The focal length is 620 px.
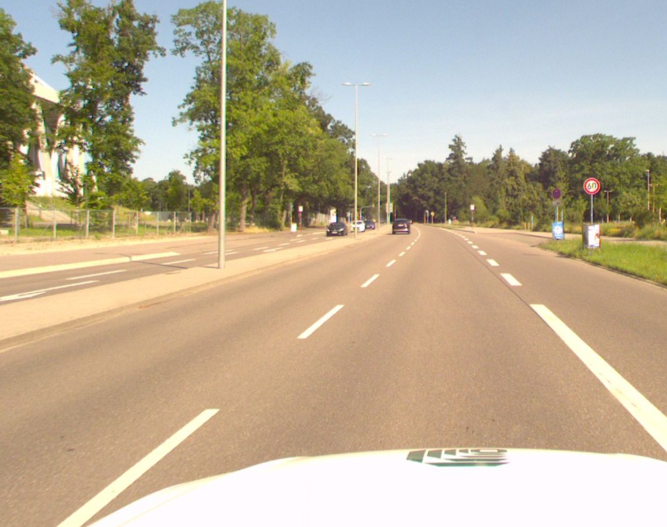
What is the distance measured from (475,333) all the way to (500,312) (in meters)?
1.80

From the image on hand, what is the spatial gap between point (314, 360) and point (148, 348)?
2.35 metres

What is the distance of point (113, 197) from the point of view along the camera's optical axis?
5425 centimetres

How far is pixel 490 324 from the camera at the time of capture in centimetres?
865

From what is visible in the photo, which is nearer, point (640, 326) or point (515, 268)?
point (640, 326)

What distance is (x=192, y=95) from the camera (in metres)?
59.6

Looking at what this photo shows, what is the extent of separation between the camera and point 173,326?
9.86 m

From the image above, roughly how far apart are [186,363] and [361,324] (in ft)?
9.22

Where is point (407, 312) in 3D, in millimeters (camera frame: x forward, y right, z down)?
(10048, 1282, 787)

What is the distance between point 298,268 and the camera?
20124mm

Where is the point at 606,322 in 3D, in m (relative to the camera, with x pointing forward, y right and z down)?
(8.47, 4.01, 0.86)

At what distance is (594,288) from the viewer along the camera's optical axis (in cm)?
1269

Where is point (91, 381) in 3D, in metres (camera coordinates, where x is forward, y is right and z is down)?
(6.68, -2.26, 1.11)

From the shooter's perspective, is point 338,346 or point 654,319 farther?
point 654,319

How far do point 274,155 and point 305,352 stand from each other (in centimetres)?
6503

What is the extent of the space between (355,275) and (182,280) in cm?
433

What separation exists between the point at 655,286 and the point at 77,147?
4923 cm

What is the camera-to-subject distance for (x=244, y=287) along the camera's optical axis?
1472 cm

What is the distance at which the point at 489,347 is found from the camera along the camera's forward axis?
7.13 m

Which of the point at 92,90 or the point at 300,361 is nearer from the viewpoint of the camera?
the point at 300,361

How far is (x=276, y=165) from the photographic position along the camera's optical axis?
69286 mm

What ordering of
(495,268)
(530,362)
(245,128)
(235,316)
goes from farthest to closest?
(245,128), (495,268), (235,316), (530,362)

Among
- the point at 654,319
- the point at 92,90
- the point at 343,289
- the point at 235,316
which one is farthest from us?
the point at 92,90
